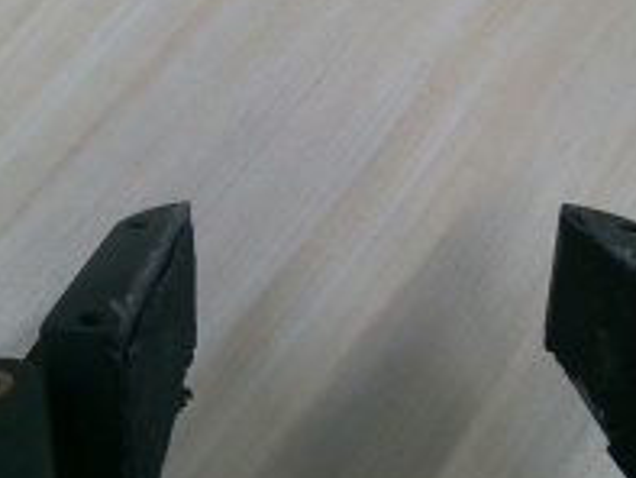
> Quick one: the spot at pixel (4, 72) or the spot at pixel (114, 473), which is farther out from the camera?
The more distant is the spot at pixel (4, 72).
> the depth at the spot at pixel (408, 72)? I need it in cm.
14.3 cm or so.
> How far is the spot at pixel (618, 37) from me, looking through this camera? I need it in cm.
The spot at pixel (618, 37) sits about 14.8 cm away.
